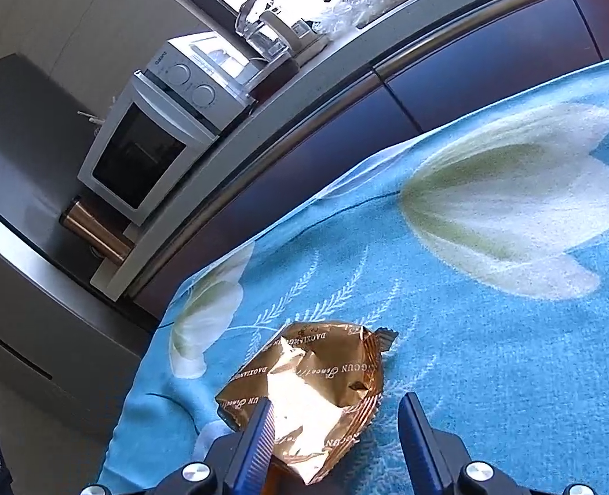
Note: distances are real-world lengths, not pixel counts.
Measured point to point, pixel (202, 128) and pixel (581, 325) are 75.5 centimetres apart.
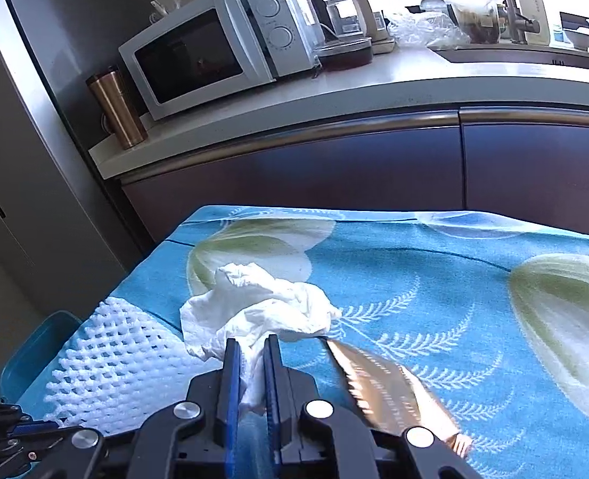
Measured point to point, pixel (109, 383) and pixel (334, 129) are 46.8 centimetres apart.
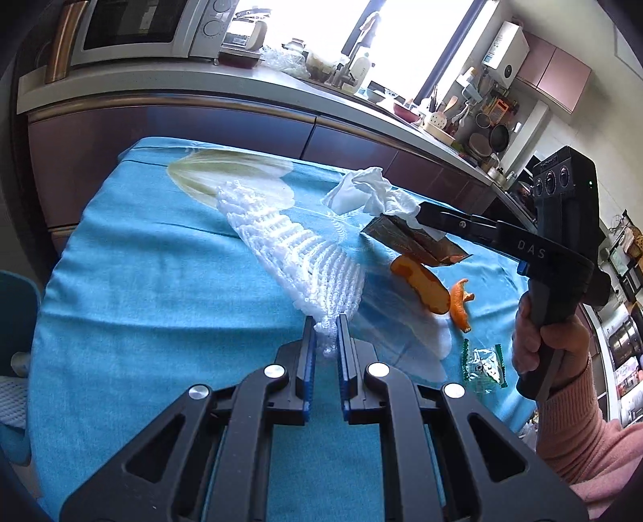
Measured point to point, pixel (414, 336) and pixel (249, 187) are 23.7 centimetres apart.
